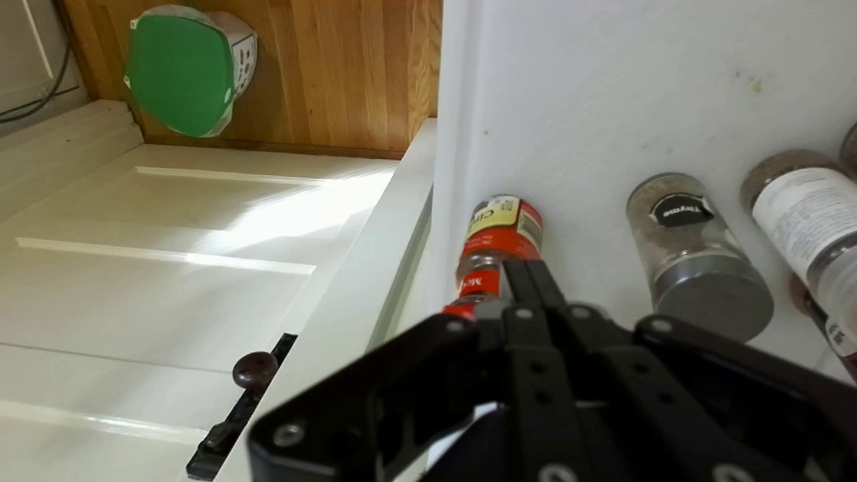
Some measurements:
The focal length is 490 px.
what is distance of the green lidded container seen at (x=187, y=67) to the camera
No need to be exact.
112 centimeters.

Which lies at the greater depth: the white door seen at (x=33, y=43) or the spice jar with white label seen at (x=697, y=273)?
The white door.

